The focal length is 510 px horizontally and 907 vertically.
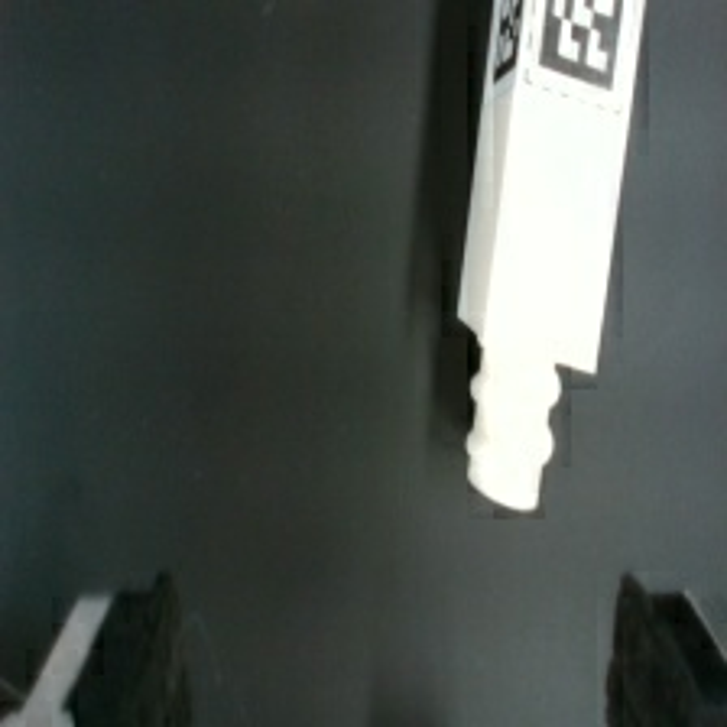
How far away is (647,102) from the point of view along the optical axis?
0.163 metres

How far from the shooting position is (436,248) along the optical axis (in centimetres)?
16.2

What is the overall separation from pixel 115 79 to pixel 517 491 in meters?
0.136

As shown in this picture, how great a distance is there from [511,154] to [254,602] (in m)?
0.111

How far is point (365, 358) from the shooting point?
16.4 cm

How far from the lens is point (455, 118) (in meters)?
0.159

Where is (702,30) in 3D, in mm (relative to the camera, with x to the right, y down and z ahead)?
(105, -58, 162)

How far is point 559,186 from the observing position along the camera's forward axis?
136 millimetres

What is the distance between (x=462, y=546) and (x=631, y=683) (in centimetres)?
9.5

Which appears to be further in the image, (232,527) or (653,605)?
(232,527)

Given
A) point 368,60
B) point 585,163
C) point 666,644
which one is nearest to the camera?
point 666,644

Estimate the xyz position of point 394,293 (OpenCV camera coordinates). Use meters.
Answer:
(0.008, -0.011, 0.163)

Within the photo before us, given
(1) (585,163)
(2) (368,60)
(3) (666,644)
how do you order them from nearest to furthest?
(3) (666,644) → (1) (585,163) → (2) (368,60)

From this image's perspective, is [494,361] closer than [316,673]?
Yes

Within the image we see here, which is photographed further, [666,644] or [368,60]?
[368,60]

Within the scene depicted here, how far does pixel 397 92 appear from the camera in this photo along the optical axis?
0.517ft

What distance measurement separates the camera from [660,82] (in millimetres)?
162

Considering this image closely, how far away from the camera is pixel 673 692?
2.71 inches

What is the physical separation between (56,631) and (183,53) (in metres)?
0.110

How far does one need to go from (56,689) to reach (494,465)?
0.112 meters

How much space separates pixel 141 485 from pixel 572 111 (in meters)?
0.141

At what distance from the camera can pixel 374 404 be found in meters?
0.165

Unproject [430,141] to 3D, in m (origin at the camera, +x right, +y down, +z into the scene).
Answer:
(0.019, -0.038, 0.159)
